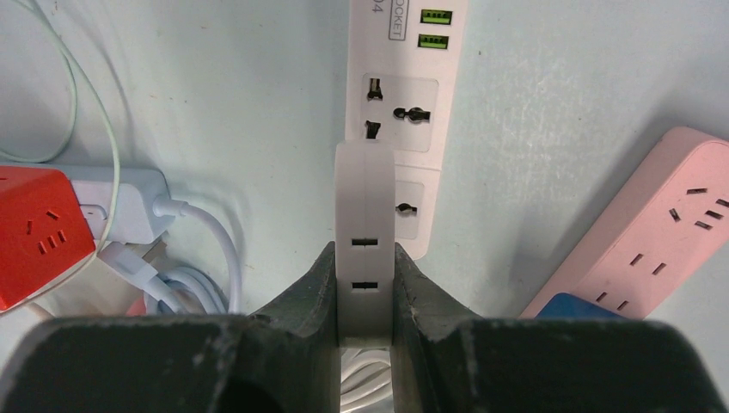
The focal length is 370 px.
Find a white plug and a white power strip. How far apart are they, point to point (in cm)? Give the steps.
White plug: at (364, 216), depth ≈ 10.3 cm
White power strip: at (400, 86), depth ≈ 16.4 cm
Difference in the image plane ≈ 5.8 cm
Depth difference = 16.4 − 10.3 = 6.1 cm
Distance = √(difference in the image plane² + depth difference²) = √(5.8² + 6.1²) = 8.4 cm
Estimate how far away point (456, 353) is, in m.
0.044
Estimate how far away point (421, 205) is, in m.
0.193
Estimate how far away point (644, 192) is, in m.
0.181
